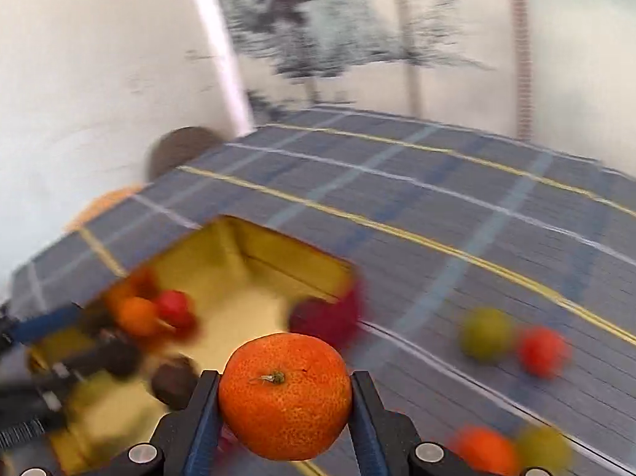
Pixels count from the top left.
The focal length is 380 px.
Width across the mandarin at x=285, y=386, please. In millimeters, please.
37 millimeters
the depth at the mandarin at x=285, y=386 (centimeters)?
9.7 centimeters
